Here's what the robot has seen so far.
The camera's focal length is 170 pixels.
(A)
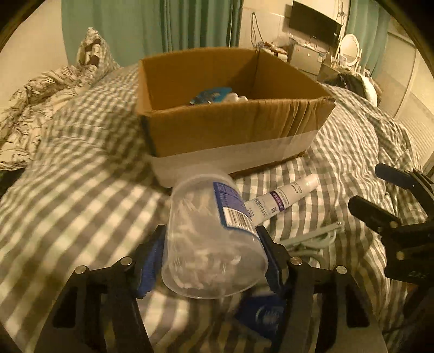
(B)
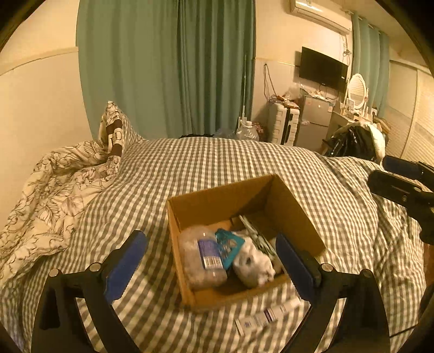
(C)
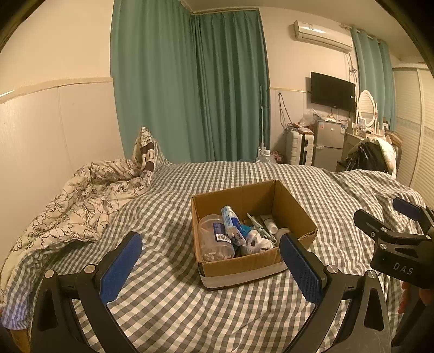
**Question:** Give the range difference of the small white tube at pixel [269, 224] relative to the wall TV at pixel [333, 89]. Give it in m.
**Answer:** -1.123 m

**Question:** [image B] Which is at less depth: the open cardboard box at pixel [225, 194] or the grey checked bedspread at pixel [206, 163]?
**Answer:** the open cardboard box

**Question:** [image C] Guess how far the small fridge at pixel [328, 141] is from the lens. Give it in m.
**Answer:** 1.540 m

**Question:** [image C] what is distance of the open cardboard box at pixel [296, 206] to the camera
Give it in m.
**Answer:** 0.317 m

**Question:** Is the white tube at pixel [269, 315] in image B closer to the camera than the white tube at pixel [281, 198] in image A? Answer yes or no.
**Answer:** no

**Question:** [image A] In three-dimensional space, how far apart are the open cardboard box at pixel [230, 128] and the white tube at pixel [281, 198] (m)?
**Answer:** 0.099 m

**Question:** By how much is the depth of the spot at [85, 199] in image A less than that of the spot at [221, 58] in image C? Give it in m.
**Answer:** 1.681 m

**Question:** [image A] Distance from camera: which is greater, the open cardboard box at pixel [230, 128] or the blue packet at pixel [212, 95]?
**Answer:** the blue packet

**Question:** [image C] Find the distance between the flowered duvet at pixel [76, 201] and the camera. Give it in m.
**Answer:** 0.446 m

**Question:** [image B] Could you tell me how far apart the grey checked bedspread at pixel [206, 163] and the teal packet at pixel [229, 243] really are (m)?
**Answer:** 0.305 m

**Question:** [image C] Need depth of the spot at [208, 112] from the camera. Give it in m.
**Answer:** 2.131 m

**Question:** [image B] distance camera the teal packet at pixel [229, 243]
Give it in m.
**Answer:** 0.269 m

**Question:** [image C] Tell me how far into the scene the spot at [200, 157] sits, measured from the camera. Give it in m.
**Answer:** 2.121 m

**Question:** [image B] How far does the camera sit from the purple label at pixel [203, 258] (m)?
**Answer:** 0.215 m

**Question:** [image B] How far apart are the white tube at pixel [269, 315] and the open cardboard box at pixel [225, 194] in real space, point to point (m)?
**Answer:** 0.238 m

